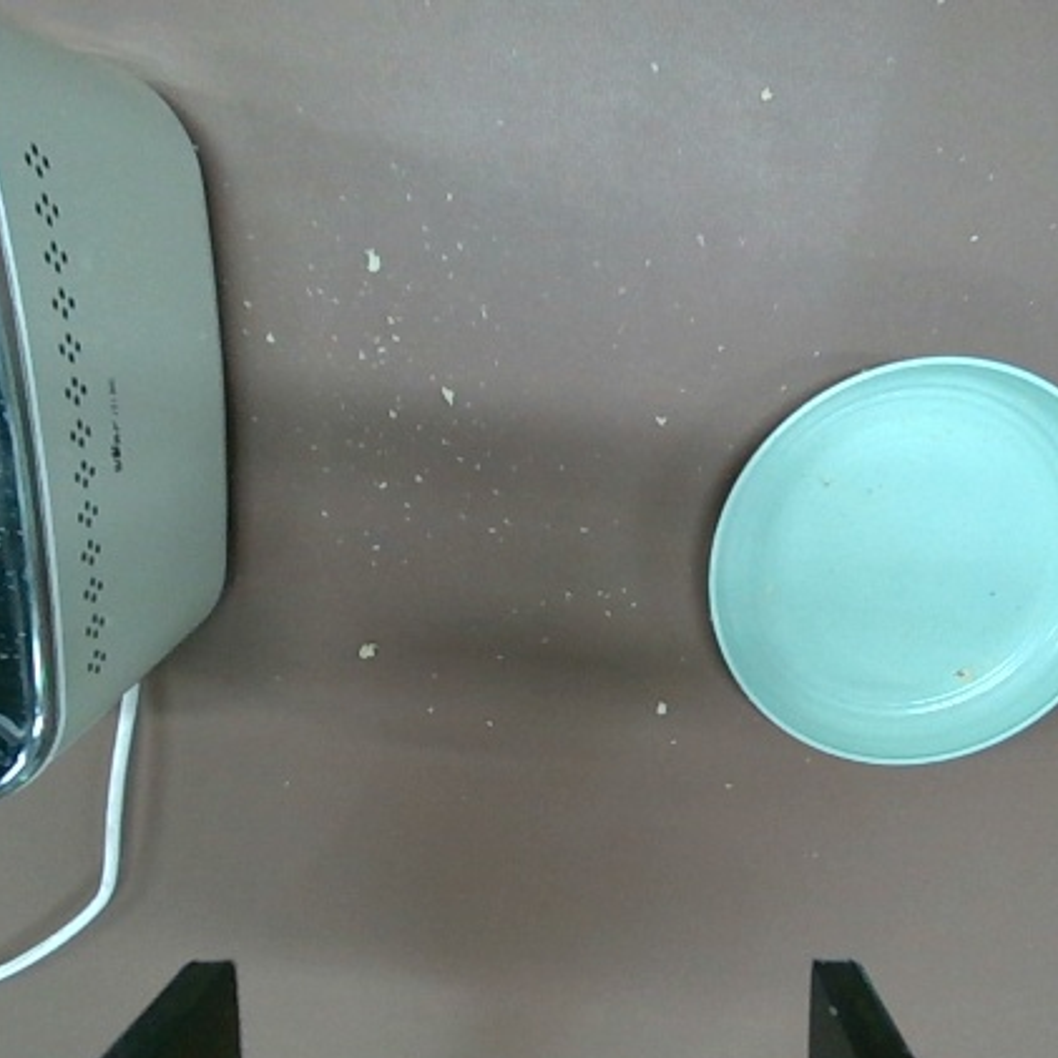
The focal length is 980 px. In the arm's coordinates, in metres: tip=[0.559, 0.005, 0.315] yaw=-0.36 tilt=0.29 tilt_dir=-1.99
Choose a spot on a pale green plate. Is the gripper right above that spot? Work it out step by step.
Pale green plate: at (926, 561)
Where the gripper would land: (575, 496)
Error right in the image: about 0.169 m
Error up in the image: about -0.035 m
Image right, in the arm's axes = (cos(yaw), sin(yaw)) = (cos(-0.36), sin(-0.36)) = (0.936, -0.352)
Image up, in the arm's axes = (-sin(yaw), cos(yaw)) = (0.352, 0.936)
Move = error right * image right + error up * image up = 0.169 * (0.936, -0.352) + (-0.035) * (0.352, 0.936) = (0.146, -0.092) m
New position = tip + move = (0.559, 0.005) + (0.146, -0.092) = (0.705, -0.087) m
Distance to move = sqrt(0.146^2 + (-0.092)^2) = 0.173 m
Lined up (within 0.02 m)? 0.173 >= 0.02, so no
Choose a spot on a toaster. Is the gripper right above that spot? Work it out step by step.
Toaster: at (79, 453)
Where the gripper would land: (575, 496)
Error right in the image: about -0.152 m
Error up in the image: about 0.057 m
Image right, in the arm's axes = (cos(yaw), sin(yaw)) = (cos(-0.36), sin(-0.36)) = (0.936, -0.352)
Image up, in the arm's axes = (-sin(yaw), cos(yaw)) = (0.352, 0.936)
Move = error right * image right + error up * image up = -0.152 * (0.936, -0.352) + 0.057 * (0.352, 0.936) = (-0.122, 0.107) m
New position = tip + move = (0.559, 0.005) + (-0.122, 0.107) = (0.437, 0.112) m
Distance to move = sqrt((-0.122)^2 + 0.107^2) = 0.162 m
Lined up (within 0.02 m)? 0.162 >= 0.02, so no
